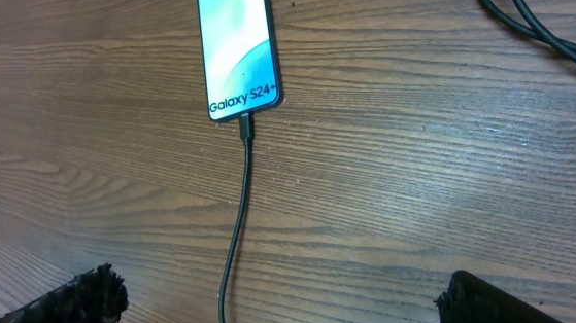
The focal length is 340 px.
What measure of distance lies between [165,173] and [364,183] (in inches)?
7.99

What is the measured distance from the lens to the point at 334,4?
0.272 m

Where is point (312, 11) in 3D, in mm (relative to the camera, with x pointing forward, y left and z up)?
(280, -21, 125)

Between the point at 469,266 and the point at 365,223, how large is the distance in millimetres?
71

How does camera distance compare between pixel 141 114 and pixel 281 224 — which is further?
pixel 141 114

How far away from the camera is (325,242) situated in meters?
0.257

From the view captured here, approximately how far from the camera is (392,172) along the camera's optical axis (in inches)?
9.44

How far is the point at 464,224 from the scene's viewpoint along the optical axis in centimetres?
21.6

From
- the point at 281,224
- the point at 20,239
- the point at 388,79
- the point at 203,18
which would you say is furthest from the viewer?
the point at 20,239

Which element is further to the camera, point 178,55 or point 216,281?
point 178,55

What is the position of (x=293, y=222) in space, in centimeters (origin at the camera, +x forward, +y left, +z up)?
(27.1, -0.4, -5.0)

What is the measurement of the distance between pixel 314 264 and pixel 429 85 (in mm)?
156

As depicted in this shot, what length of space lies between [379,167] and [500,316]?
0.176 metres

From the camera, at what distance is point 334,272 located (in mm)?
252

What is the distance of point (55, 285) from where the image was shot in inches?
16.09

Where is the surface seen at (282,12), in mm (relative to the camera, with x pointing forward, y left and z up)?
(293, 5, 130)

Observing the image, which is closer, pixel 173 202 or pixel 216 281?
pixel 216 281

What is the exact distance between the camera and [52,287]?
0.412 meters

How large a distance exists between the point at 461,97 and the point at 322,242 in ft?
0.469

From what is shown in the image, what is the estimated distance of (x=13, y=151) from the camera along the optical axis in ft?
1.587

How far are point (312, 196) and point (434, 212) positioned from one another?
8.9 cm

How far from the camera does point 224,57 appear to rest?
0.308 m

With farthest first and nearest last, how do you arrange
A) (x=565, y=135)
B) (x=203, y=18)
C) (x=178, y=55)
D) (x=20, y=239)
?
(x=20, y=239) → (x=178, y=55) → (x=203, y=18) → (x=565, y=135)
